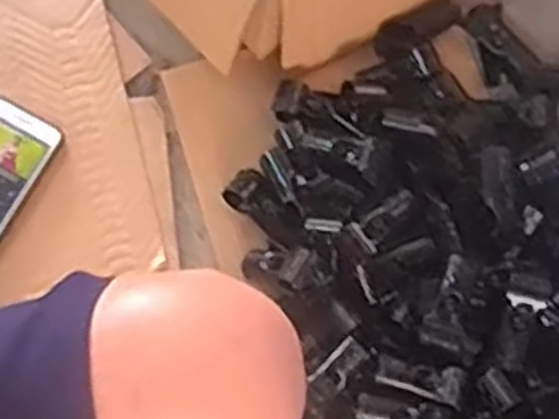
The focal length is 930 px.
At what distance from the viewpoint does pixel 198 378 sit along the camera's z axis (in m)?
0.37

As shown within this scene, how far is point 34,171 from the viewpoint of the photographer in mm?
837

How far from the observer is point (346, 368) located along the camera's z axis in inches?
30.43

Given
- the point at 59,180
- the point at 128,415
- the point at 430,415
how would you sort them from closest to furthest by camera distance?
1. the point at 128,415
2. the point at 430,415
3. the point at 59,180

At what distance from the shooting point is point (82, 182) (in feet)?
2.80

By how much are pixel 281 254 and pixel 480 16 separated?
0.31 meters

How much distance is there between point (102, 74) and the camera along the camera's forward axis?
88.1 cm

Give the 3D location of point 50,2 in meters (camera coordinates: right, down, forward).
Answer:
(-0.224, -0.202, 0.899)

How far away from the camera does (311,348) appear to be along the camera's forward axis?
81.6cm

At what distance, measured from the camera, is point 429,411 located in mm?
772

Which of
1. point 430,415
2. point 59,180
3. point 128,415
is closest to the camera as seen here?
point 128,415

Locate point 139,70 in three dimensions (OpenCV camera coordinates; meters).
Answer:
(-0.134, -0.133, 0.888)

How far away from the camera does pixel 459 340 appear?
77.9 centimetres

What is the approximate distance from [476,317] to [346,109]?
0.723ft

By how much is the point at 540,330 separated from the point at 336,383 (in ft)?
0.56

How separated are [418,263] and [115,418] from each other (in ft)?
1.58

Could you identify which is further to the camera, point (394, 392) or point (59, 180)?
point (59, 180)

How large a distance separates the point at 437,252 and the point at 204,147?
233 millimetres

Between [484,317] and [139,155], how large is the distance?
340mm

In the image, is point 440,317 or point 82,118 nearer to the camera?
point 440,317

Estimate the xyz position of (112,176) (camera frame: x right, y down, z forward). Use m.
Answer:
(-0.155, -0.031, 0.857)

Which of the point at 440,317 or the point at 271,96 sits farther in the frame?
the point at 271,96

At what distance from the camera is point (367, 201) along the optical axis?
0.83 metres
